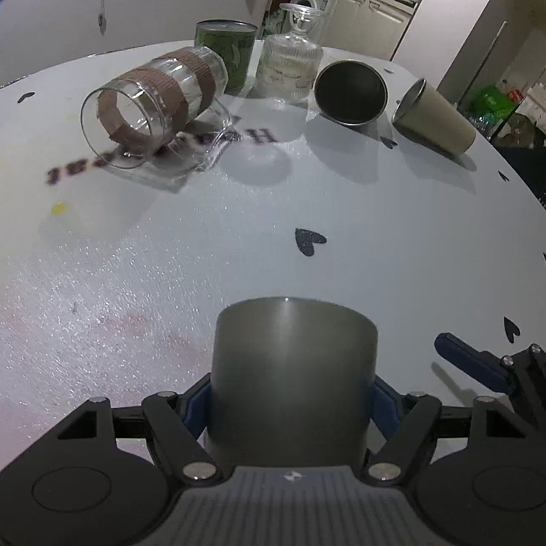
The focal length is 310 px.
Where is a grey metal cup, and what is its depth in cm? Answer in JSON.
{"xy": [294, 370], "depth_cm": 10.2}
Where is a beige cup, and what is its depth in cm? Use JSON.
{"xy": [435, 117], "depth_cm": 30.9}
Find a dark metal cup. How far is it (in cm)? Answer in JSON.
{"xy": [351, 92], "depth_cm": 28.6}
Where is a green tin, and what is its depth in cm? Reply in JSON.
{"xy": [228, 51], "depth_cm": 24.9}
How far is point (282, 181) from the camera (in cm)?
24.2
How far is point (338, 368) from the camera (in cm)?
10.7
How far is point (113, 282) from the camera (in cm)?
16.8
